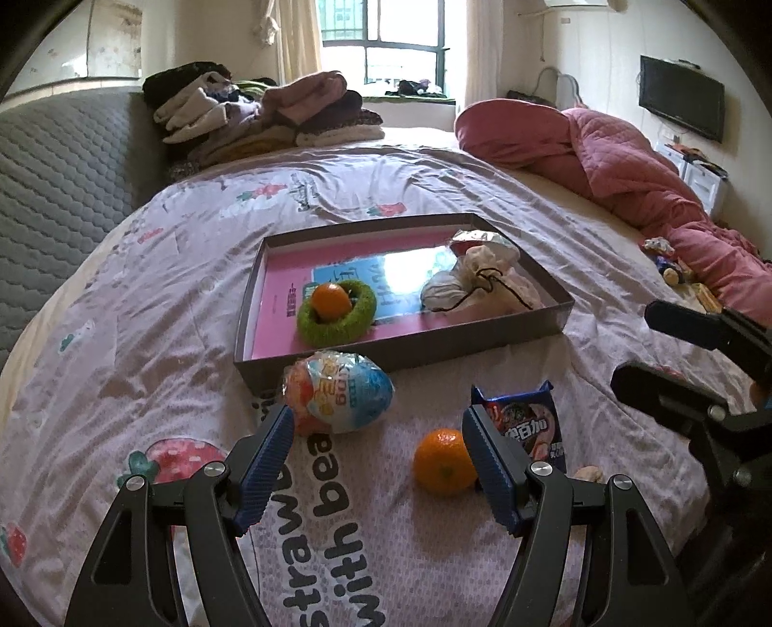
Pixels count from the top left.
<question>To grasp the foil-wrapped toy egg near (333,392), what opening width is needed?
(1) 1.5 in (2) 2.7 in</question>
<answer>2</answer>
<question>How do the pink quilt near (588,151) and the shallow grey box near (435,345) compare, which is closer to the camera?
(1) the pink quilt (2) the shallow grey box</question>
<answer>2</answer>
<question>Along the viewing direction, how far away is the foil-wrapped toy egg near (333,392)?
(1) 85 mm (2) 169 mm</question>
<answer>2</answer>
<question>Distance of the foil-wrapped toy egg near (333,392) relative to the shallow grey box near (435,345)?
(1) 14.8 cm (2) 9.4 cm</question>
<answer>2</answer>
